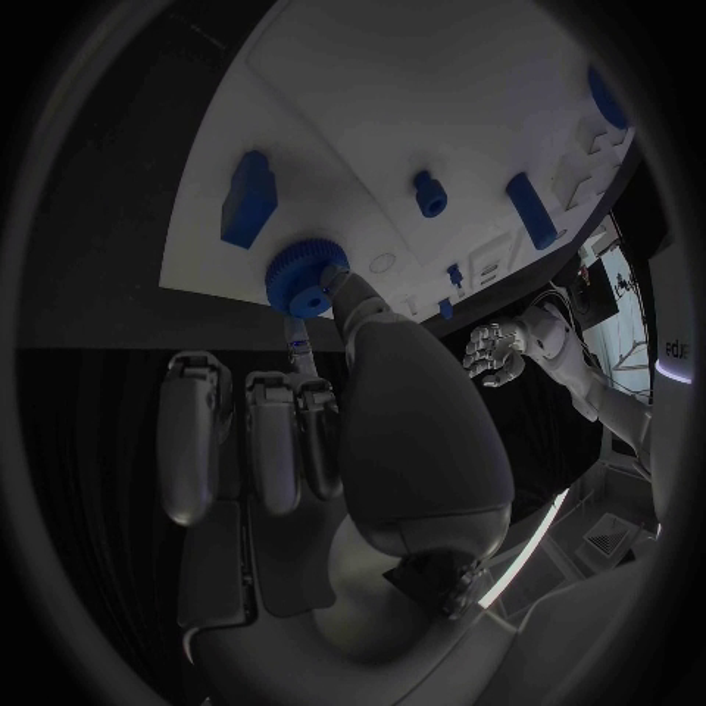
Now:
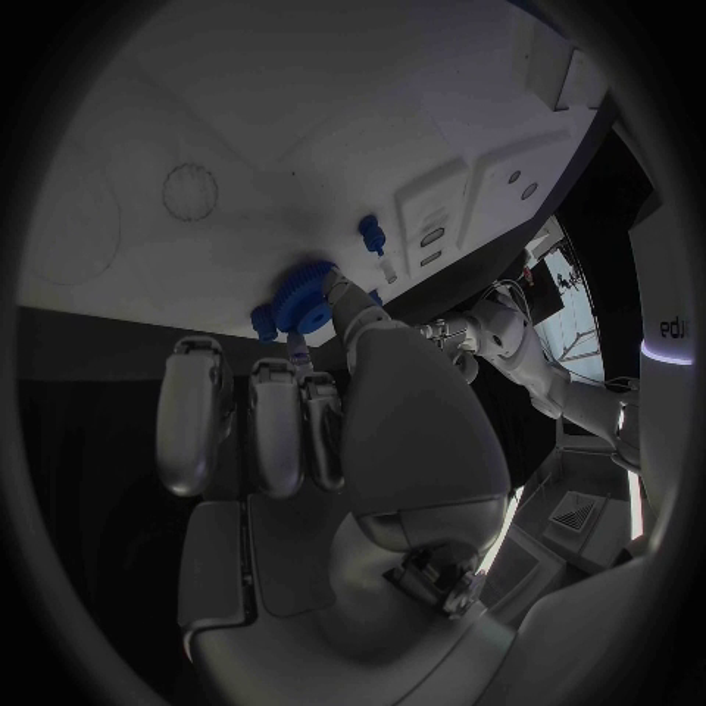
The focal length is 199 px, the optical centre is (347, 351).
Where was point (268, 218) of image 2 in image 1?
[406, 271]
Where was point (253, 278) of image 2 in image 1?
[384, 296]
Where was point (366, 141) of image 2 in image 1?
[460, 241]
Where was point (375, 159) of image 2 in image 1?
[462, 245]
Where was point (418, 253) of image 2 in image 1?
[479, 279]
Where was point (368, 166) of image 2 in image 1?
[458, 248]
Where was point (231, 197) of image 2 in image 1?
[394, 264]
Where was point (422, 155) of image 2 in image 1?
[486, 237]
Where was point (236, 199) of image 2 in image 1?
[396, 264]
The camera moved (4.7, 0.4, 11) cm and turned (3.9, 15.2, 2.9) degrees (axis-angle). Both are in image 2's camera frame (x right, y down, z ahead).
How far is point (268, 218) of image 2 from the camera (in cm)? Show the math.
In image 1: (406, 271)
Lens distortion: too large to triangulate
Depth by eye ≈ 9.4 cm
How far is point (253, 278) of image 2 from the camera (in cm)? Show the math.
In image 1: (384, 296)
Lens distortion: too large to triangulate
Depth by eye ≈ 13.2 cm
